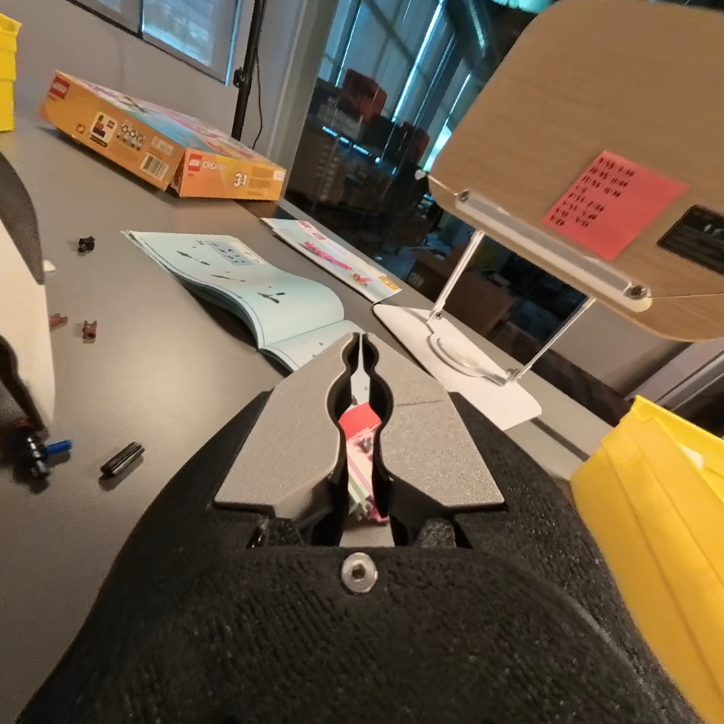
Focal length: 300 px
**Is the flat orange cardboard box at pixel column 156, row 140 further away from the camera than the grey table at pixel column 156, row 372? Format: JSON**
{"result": true}

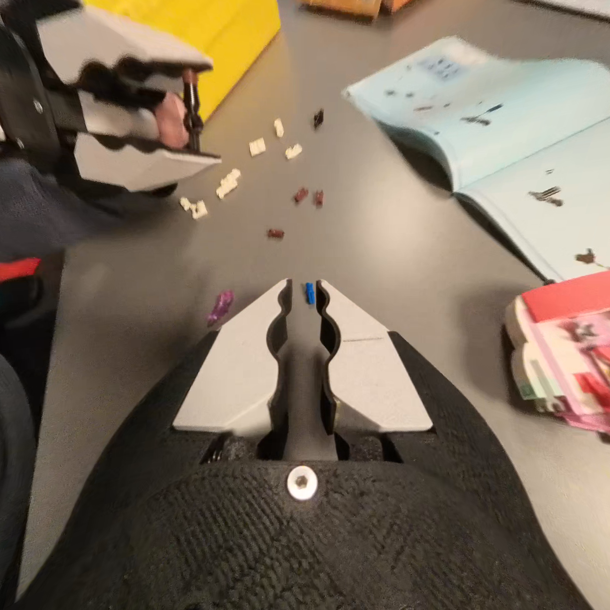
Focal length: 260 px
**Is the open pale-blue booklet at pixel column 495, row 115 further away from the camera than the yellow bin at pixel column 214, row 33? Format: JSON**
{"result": false}

